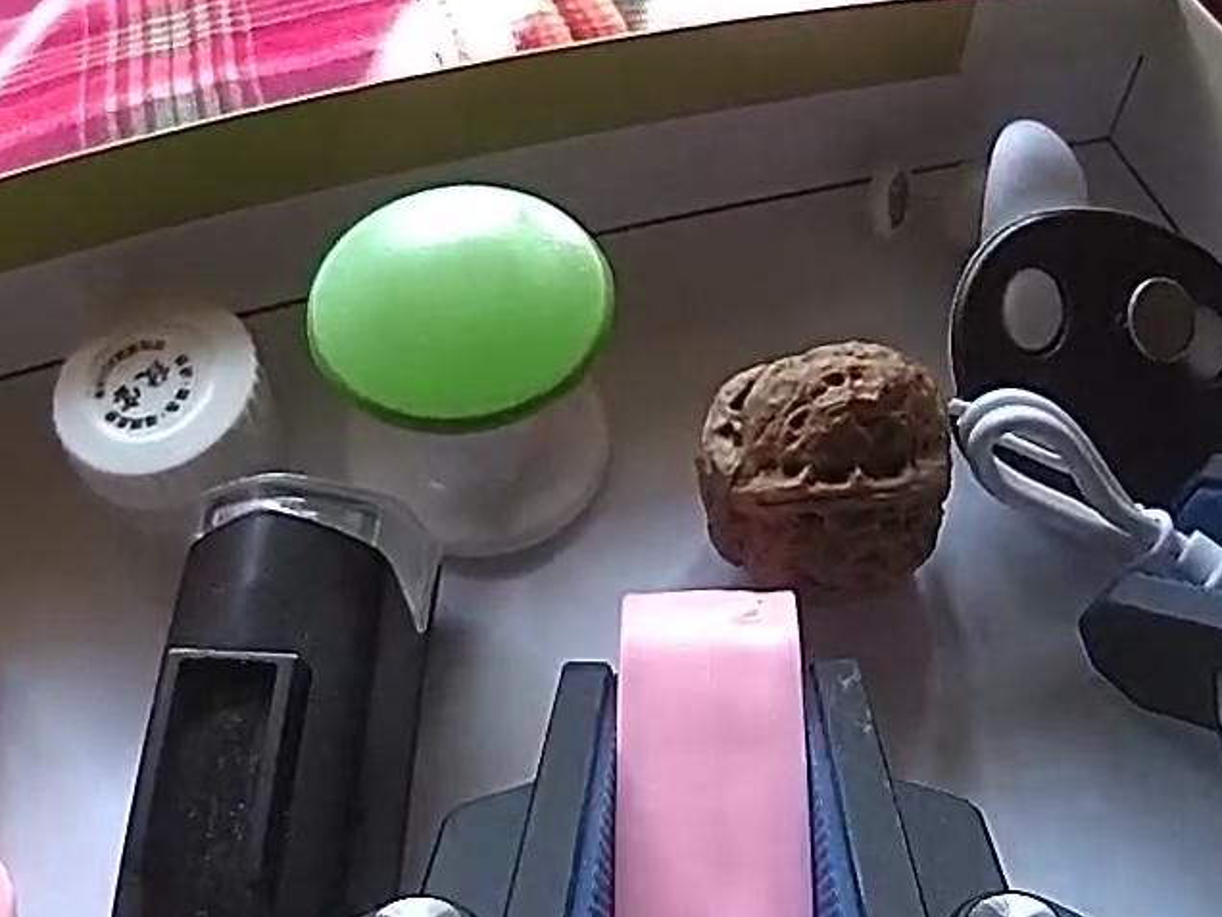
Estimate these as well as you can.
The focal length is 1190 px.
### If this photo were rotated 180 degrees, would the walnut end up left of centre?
yes

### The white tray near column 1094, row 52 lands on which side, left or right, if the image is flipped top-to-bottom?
right

